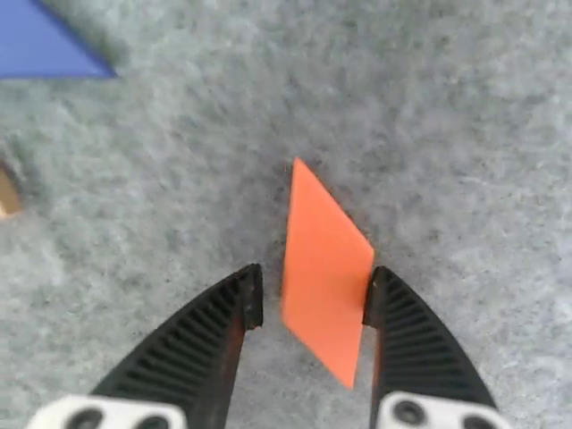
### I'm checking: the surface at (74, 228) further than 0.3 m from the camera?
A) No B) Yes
A) No

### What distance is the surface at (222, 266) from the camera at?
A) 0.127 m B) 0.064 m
A) 0.127 m

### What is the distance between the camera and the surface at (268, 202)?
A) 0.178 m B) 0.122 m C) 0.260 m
B) 0.122 m

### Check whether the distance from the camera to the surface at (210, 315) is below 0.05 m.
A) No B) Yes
A) No

